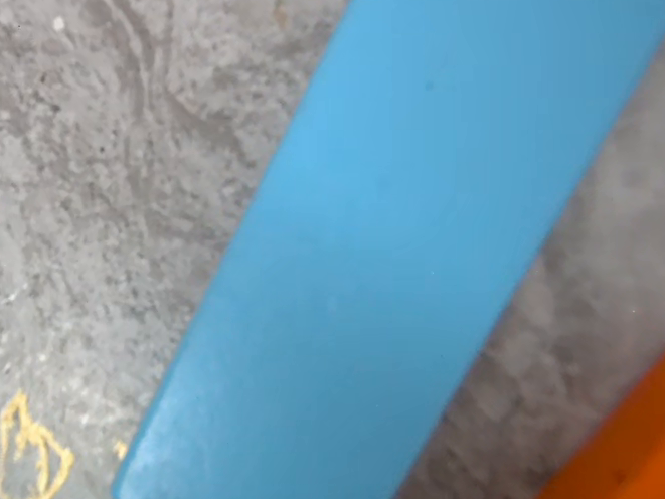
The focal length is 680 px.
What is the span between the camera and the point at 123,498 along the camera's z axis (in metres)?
0.080

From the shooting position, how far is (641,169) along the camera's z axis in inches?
3.45

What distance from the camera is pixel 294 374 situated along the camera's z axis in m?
0.077

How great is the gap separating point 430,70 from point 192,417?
0.145 feet

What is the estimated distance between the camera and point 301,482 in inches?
3.09

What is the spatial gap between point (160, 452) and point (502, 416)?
4.2cm

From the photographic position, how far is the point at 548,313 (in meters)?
0.090

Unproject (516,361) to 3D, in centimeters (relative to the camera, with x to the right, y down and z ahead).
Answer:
(2.1, 1.2, 9.1)

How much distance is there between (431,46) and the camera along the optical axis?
7.3 cm

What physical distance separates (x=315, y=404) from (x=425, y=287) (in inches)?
0.66

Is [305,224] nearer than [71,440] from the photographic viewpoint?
Yes

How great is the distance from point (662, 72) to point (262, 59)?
0.148 feet

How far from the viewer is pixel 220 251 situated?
0.091 meters

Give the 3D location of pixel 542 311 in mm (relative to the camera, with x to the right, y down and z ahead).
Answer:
(23, 7, 90)

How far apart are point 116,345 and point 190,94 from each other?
3.5cm

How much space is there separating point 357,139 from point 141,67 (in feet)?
0.114

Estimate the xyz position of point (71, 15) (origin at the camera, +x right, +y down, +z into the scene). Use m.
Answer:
(-0.037, -0.031, 0.089)

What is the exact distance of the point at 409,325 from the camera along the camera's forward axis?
0.076 metres

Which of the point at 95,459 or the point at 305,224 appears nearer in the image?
the point at 305,224

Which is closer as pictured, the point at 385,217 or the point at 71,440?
the point at 385,217

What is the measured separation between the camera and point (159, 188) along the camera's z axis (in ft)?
0.298
